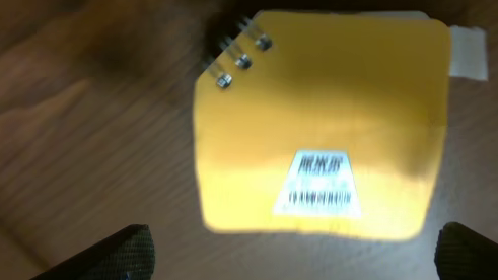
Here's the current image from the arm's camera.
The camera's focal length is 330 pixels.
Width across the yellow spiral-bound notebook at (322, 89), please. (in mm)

79 mm, roughly.

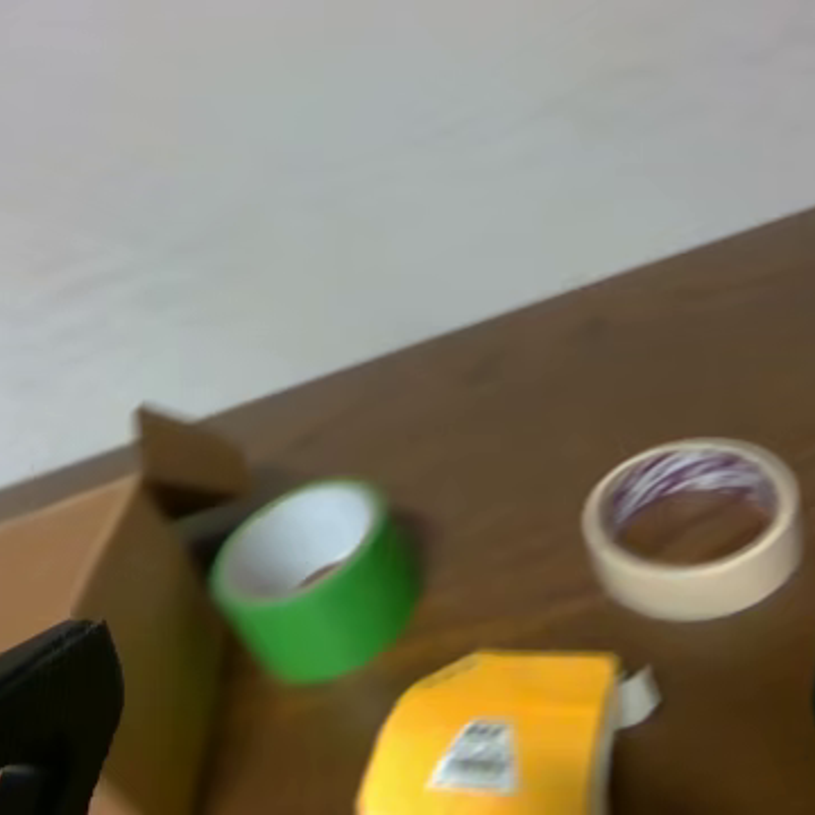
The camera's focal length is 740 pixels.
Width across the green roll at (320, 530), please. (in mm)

84 mm, roughly.

